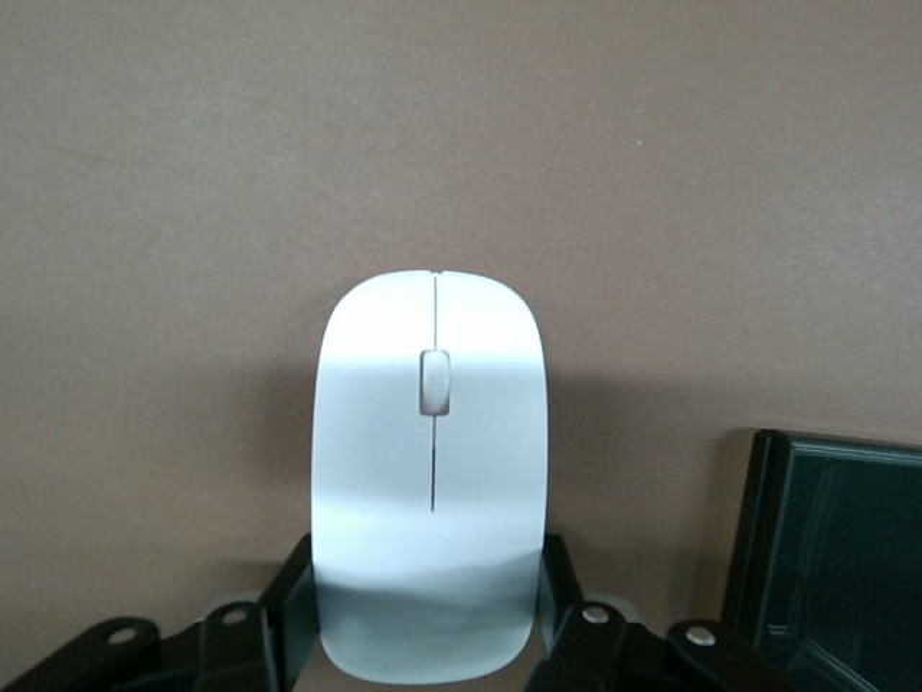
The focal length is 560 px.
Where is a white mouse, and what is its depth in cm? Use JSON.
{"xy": [430, 460], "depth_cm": 13.0}
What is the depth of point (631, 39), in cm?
15.3
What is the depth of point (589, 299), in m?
0.160
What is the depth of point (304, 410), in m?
0.156
